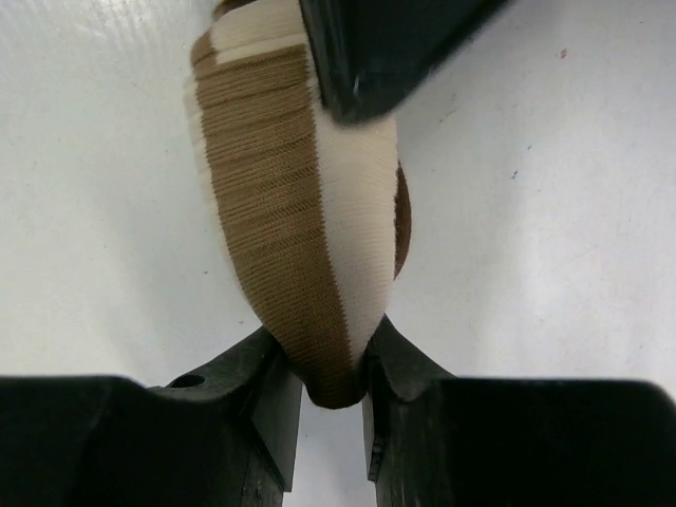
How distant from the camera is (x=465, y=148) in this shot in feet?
0.45

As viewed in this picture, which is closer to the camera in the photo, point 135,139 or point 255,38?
point 255,38

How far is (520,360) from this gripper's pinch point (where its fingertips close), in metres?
0.09

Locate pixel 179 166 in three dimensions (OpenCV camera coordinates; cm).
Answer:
(-5.1, -2.6, 12.5)

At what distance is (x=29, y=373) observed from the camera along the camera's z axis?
0.14 metres

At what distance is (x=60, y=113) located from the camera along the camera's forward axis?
114 millimetres

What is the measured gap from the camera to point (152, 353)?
0.15 metres

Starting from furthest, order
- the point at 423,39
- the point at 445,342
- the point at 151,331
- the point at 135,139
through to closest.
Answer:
the point at 445,342 > the point at 151,331 > the point at 135,139 > the point at 423,39

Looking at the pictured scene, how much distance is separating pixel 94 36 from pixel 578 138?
152mm

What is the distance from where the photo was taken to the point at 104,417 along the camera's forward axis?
0.03 m

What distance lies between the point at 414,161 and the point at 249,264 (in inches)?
2.78

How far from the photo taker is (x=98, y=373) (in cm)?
14.9

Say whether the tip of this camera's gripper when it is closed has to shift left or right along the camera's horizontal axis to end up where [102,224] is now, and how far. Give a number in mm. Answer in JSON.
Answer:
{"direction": "left", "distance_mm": 70}

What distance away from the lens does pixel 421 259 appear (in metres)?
0.15

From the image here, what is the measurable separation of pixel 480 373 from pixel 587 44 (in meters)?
0.13

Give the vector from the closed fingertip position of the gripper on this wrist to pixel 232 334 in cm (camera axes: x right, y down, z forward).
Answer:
(-3.6, 1.2, 0.2)

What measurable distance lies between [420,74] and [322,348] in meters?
0.06

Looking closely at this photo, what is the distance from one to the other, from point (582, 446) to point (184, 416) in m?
0.03

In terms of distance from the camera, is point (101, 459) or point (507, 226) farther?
point (507, 226)

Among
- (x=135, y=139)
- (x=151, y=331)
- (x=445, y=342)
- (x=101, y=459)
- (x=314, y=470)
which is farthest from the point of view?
(x=445, y=342)

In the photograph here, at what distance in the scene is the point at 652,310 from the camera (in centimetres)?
18.0

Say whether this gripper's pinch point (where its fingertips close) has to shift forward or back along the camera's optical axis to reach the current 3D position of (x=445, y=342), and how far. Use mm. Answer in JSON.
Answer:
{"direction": "forward", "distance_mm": 19}

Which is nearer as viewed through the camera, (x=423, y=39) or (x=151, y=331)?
(x=423, y=39)

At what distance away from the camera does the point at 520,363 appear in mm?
180

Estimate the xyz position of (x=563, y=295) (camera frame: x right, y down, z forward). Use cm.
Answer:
(8.8, 1.8, 16.9)

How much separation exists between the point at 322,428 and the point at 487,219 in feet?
0.39

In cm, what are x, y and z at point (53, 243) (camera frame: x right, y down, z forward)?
(-9.1, -0.2, 12.8)
